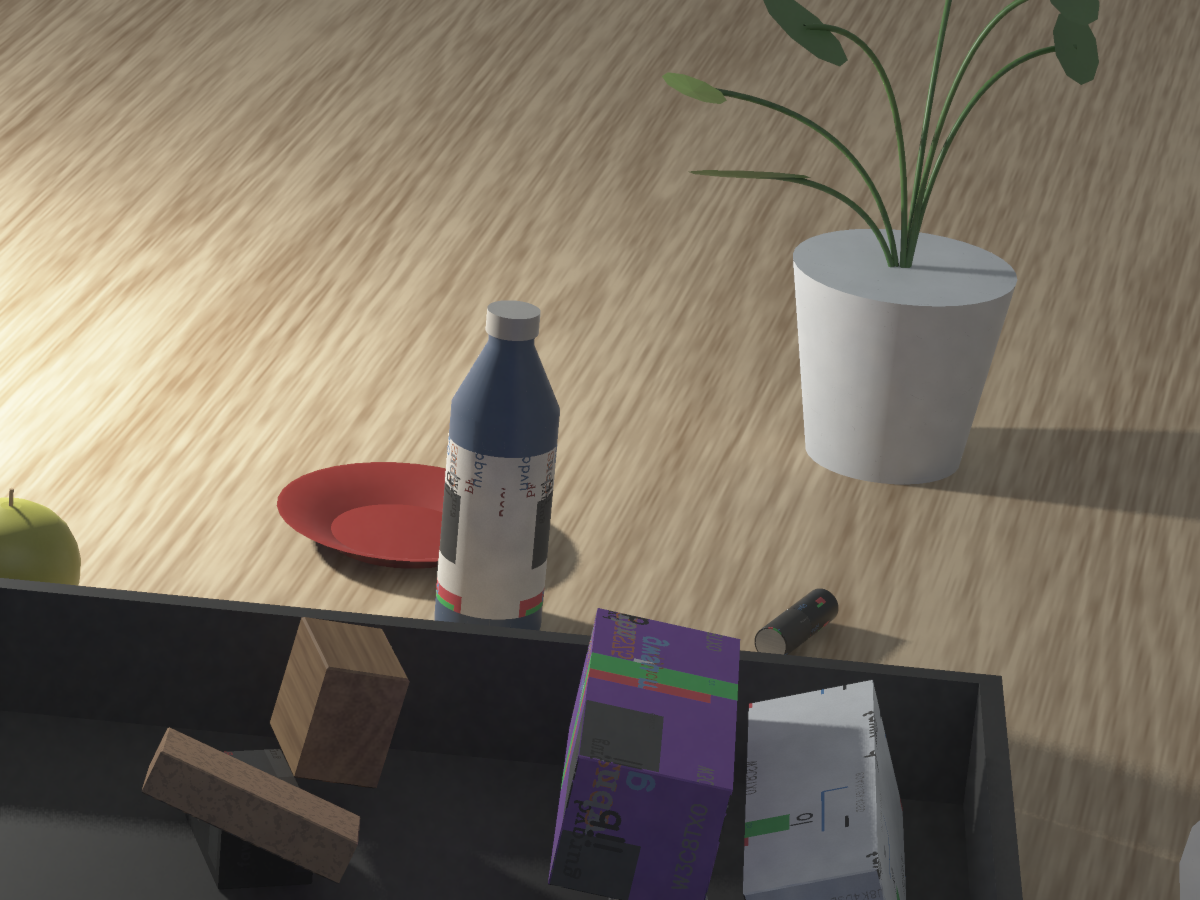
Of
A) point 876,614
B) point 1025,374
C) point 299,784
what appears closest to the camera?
point 299,784

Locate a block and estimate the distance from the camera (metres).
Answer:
[339,702], 2.253 metres

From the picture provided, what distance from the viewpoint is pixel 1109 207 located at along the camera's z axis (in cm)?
336.6

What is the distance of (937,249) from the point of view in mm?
2843

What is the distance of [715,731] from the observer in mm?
2169

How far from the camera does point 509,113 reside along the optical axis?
3453 millimetres

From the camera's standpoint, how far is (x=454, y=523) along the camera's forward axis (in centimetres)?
251.5

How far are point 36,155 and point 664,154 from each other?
1.577 feet

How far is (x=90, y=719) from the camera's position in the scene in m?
2.39

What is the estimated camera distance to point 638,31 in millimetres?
3691

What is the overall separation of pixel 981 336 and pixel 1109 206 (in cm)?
62.2

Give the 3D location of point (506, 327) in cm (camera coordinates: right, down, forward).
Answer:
(-5.2, -6.8, 247.7)

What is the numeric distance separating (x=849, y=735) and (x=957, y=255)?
25.86 inches

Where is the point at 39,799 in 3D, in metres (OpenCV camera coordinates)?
(-0.289, 0.180, 2.295)

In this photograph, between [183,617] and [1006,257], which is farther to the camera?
[1006,257]

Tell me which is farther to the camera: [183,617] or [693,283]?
[693,283]

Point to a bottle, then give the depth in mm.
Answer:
(499,480), 2493 mm

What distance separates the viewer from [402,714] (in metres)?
2.38

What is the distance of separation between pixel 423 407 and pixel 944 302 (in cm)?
35.0
